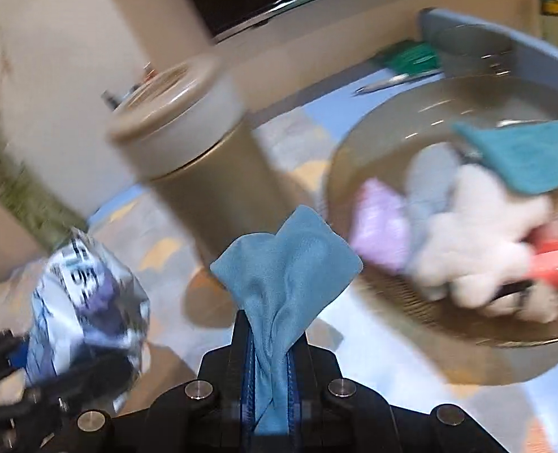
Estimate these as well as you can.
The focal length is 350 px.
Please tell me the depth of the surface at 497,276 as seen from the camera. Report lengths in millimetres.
180 millimetres
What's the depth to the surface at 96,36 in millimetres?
395 millimetres
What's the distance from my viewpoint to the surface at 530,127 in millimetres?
206 millimetres
